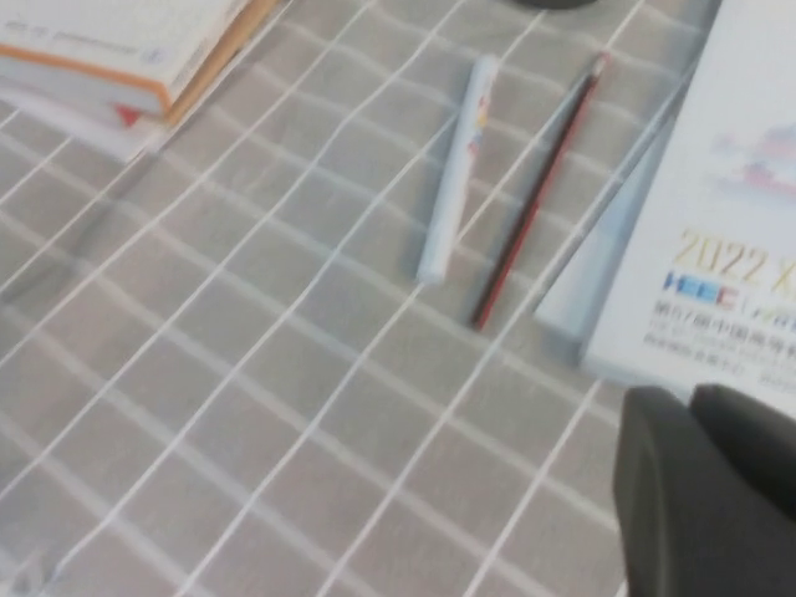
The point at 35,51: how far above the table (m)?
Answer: 0.042
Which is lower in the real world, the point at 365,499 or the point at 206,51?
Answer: point at 365,499
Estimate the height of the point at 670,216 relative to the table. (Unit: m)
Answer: 0.015
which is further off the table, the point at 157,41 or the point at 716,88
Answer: point at 157,41
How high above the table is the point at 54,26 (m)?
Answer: 0.042
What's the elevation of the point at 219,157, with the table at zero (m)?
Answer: 0.000
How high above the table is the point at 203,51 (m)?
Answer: 0.031
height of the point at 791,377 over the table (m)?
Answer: 0.017
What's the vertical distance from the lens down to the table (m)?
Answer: 0.315
